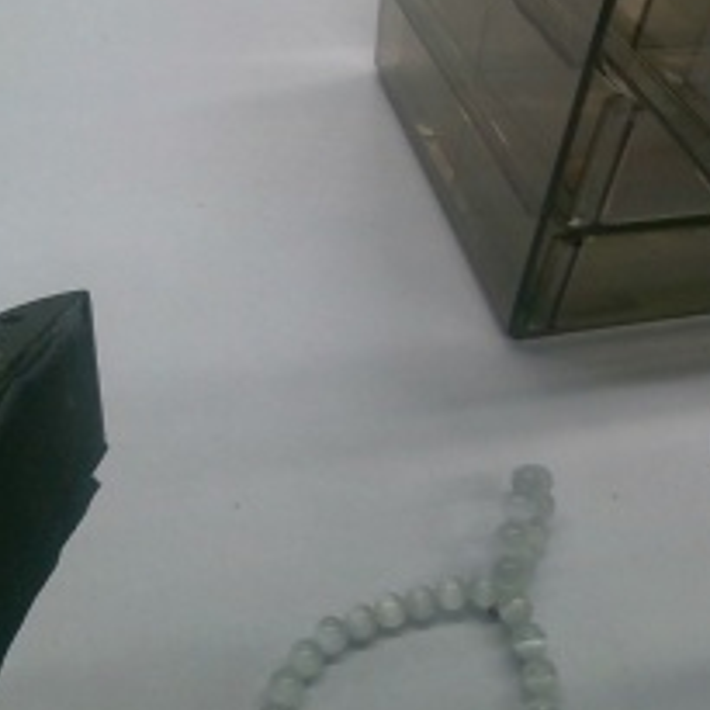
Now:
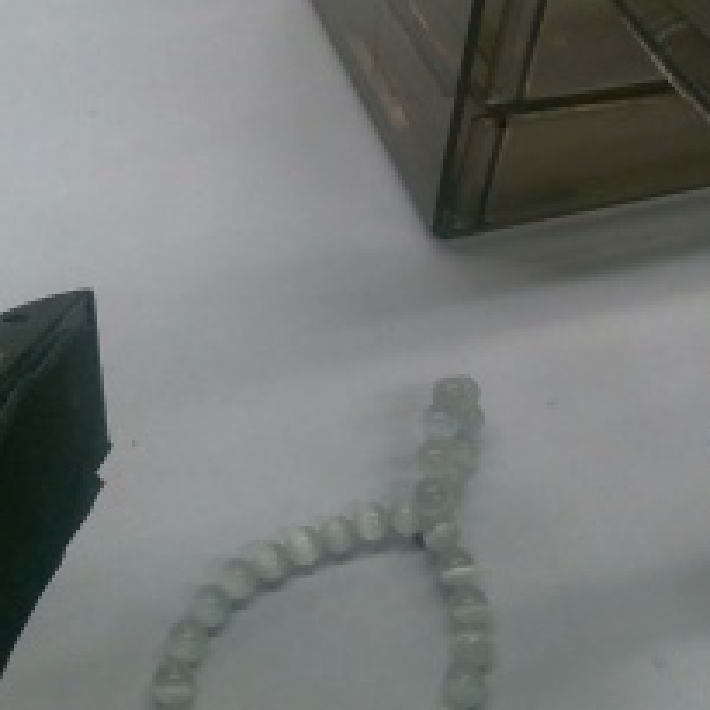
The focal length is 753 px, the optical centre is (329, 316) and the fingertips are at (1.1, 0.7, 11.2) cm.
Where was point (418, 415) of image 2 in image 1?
[496, 499]
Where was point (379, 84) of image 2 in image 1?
[459, 194]
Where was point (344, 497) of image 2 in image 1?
[426, 569]
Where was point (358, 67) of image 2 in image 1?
[439, 176]
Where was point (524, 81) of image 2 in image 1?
[601, 208]
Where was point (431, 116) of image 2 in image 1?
[511, 228]
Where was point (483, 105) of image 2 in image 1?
[563, 226]
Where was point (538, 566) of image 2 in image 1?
[605, 645]
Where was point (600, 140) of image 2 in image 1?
[664, 260]
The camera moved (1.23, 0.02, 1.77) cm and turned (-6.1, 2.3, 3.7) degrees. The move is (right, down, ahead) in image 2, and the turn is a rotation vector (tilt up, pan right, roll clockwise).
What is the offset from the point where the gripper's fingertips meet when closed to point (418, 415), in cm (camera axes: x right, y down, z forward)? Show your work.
Match in image 1: (496, 499)
Lens distortion: small
Corrected for the turn = (496, 499) rotated by (6.1, -2.3, -3.7) degrees = (470, 405)
Shift in x = 470 − 418 = 52 px
Pixels from centre = 470 − 329 = 141 px
Depth = (focal length × move right − pixels from centre × move ahead) / shift = (753 × 1.23 − 141 × 1.77) / 52 = (926.19 − 249.57) / 52 = 676.62 / 52 = 13.0 cm
Right of the camera = (x − centre x) × depth / focal length = (418 − 329) × 13.0 / 753 = 1.5 cm
Down from the camera = (y − centre y) × depth / focal length = (415 − 316) × 13.0 / 753 = 1.7 cm
Offset = (right, down, depth) − fingertips = (1.5, 1.7, 13.0) − (1.1, 0.7, 11.2) = (0.4, 1.0, 1.8) cm
If I closed now, would that point be between the fingertips? maybe
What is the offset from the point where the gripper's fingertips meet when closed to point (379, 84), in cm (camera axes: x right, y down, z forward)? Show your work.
Match in image 1: (459, 194)
Lens distortion: small
Corrected for the turn = (459, 194) rotated by (6.1, -2.3, -3.7) degrees = (420, 104)
Shift in x = 420 − 379 = 41 px
Pixels from centre = 420 − 329 = 91 px
Depth = (focal length × move right − pixels from centre × move ahead) / shift = (753 × 1.23 − 91 × 1.77) / 41 = (926.19 − 161.07) / 41 = 765.12 / 41 = 18.7 cm
Right of the camera = (x − centre x) × depth / focal length = (379 − 329) × 18.7 / 753 = 1.2 cm
Down from the camera = (y − centre y) × depth / focal length = (84 − 316) × 18.7 / 753 = -5.8 cm
Offset = (right, down, depth) − fingertips = (1.2, -5.8, 18.7) − (1.1, 0.7, 11.2) = (0.1, -6.5, 7.5) cm
If I closed now, would that point be between the fingertips? no
